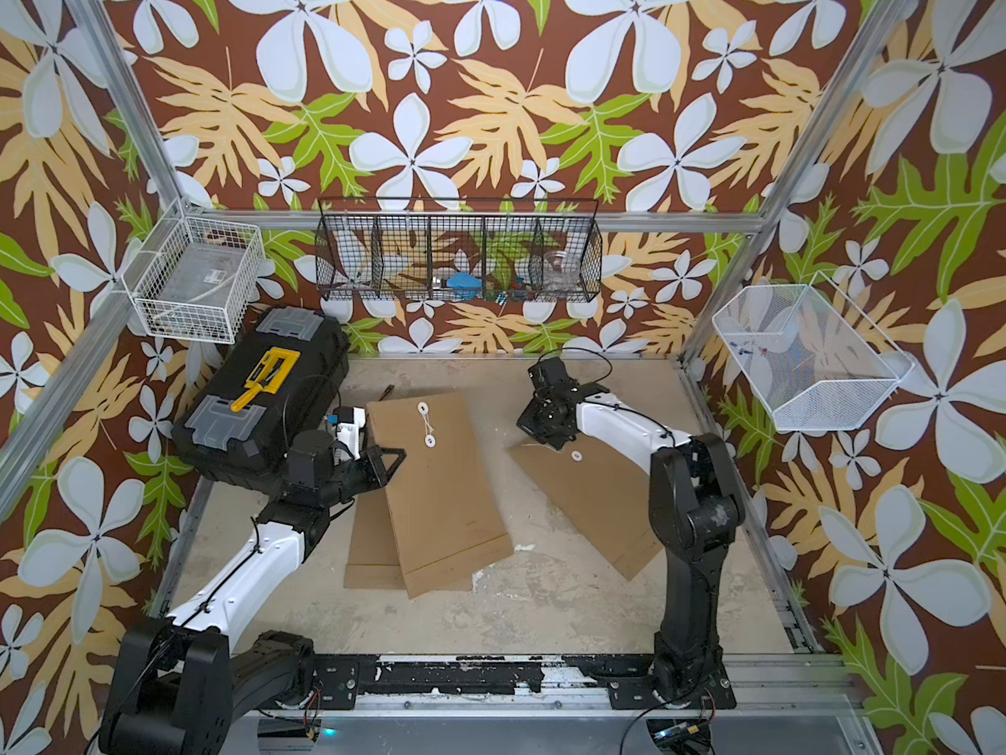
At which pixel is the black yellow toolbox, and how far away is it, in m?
(232, 431), 0.857 m
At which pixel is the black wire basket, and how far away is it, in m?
(403, 264), 1.010 m
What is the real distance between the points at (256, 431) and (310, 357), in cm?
21.9
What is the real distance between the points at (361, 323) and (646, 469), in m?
0.819
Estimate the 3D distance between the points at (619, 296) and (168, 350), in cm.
101.3
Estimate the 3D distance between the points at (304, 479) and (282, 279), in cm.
61.9
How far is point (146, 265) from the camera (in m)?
0.803
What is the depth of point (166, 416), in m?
0.916
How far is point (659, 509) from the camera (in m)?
0.565
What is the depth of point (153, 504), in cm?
87.4
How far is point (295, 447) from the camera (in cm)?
64.5
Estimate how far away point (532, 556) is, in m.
0.898
